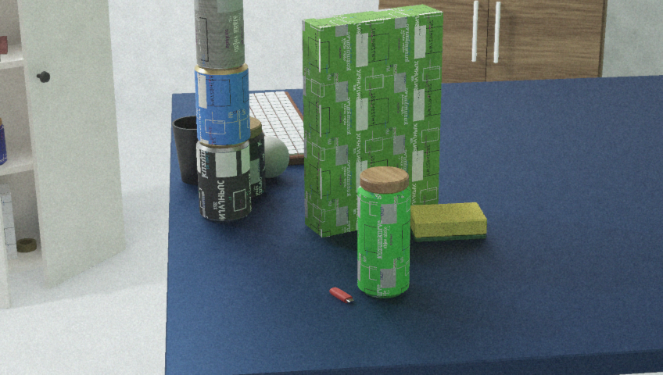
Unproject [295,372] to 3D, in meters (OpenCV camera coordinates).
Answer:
(-0.039, 0.202, 1.371)

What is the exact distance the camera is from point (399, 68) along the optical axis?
1683mm

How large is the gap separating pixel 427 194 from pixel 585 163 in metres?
0.342

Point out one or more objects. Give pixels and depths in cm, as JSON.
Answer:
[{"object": "can", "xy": [223, 182], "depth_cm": 174.1}, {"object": "box", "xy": [369, 108], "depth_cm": 168.1}]

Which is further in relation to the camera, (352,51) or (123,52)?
(123,52)

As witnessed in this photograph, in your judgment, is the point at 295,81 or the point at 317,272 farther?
the point at 295,81

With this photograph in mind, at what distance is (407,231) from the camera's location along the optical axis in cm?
151.9

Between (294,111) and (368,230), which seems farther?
(294,111)

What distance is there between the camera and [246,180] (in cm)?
176.1

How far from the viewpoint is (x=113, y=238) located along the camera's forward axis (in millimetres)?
3319

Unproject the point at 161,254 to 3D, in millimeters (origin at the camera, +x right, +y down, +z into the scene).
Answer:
(-453, 178, 3345)

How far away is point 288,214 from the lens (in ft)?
5.882

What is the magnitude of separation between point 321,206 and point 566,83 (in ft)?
2.867

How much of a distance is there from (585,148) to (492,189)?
0.254 meters

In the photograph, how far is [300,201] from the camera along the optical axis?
1.841 m

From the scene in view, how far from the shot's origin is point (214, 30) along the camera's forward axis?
166.7cm

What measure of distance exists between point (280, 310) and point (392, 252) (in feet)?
0.500

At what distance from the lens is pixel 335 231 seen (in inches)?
67.72
